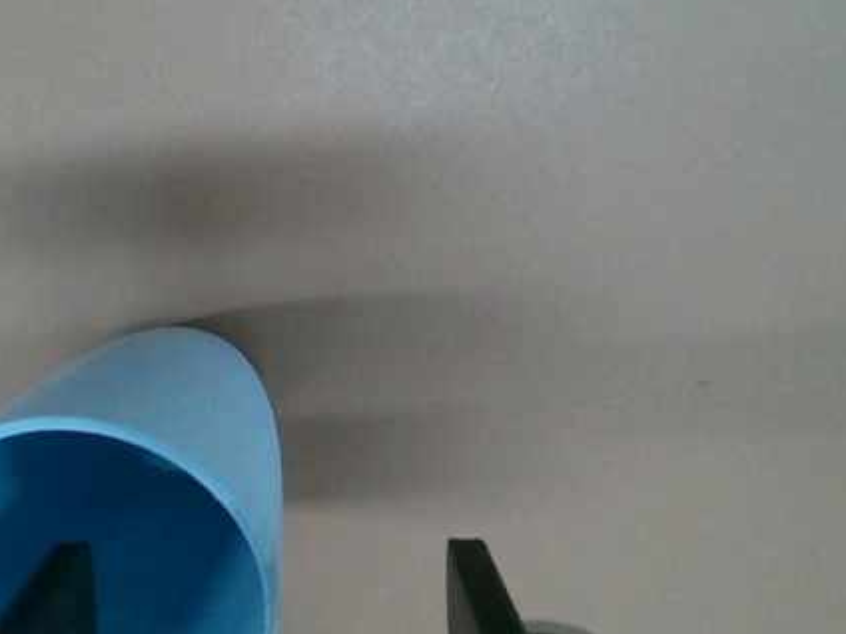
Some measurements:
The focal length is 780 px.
Input: Measure the gap from the fingertips to the light-blue cup at (184, 549).
(A) 30 millimeters
(B) 74 millimeters
(C) 47 millimeters
(D) 115 millimeters
Output: (B)
